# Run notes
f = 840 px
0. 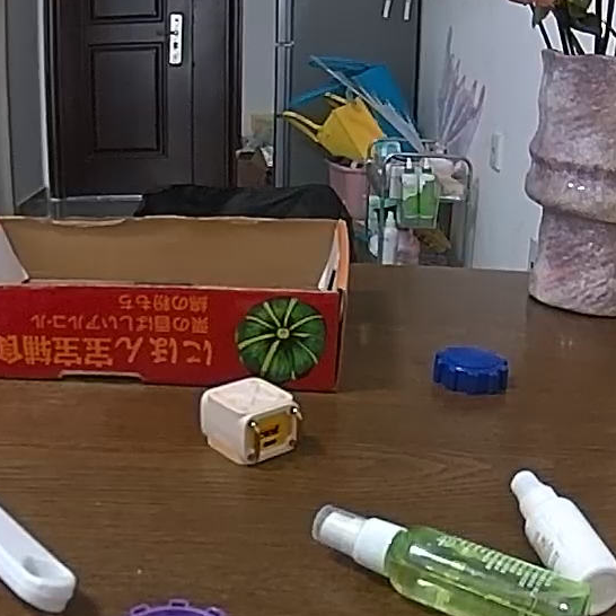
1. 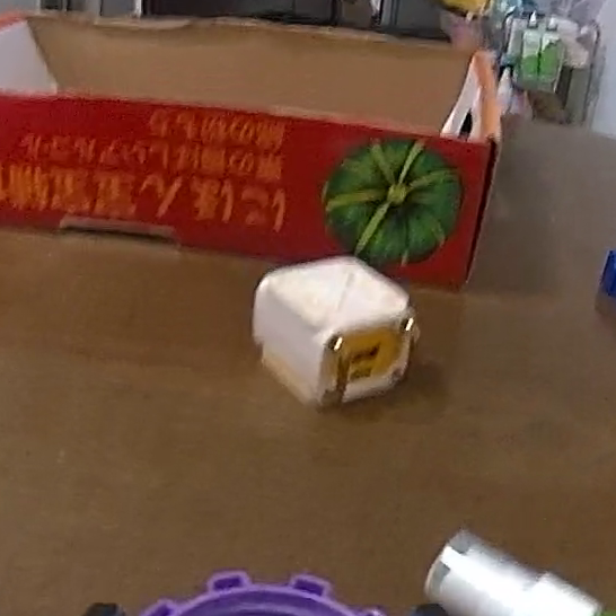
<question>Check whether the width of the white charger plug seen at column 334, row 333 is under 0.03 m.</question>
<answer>No.</answer>
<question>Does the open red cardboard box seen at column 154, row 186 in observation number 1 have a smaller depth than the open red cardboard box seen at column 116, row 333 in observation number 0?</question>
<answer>Yes.</answer>
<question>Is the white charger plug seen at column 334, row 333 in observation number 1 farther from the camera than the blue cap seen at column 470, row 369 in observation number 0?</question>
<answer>No.</answer>
